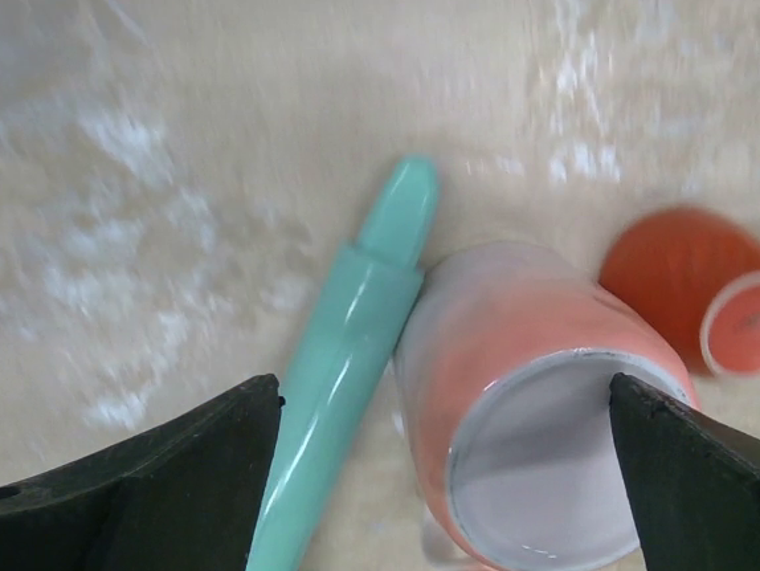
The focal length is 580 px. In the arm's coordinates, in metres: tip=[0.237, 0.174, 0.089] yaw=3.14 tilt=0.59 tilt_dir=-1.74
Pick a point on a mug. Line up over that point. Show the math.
Mug: at (521, 337)
Where the gripper would land: (440, 420)
Offset right in the picture ≈ 0.021 m
Offset up in the picture ≈ 0.021 m
Picture right, in the arm's axes = (cos(yaw), sin(yaw)) = (cos(3.14), sin(3.14)) = (-1.000, 0.002)
Picture up, in the arm's axes = (-sin(yaw), cos(yaw)) = (-0.002, -1.000)
Move = offset right × picture right + offset up × picture up = 0.021 × (-1.000, 0.002) + 0.021 × (-0.002, -1.000) = (-0.021, -0.021) m
Goal = tip + move = (0.237, 0.174) + (-0.021, -0.021) = (0.216, 0.153) m
Length of the move = √((-0.021)² + (-0.021)²) = 0.030 m
Lined up before the move (within 0.02 m)? 0.030 ≥ 0.02, so no
